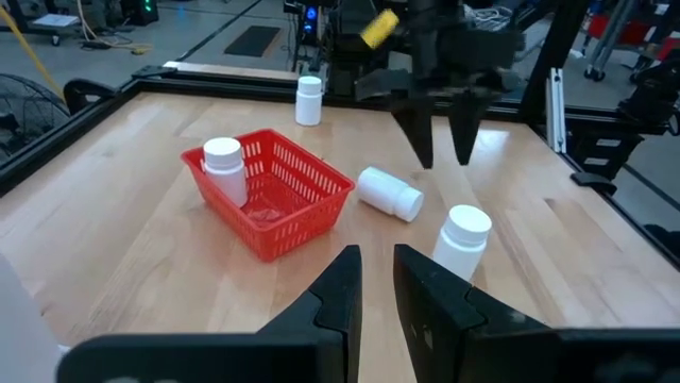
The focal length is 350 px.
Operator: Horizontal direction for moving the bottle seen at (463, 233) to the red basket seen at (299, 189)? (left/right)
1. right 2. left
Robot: 2
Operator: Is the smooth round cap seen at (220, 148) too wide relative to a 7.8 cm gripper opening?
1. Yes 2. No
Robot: 2
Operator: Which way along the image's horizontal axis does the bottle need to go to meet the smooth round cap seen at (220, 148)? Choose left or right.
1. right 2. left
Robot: 2
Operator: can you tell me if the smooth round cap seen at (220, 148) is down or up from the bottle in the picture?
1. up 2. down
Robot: 1
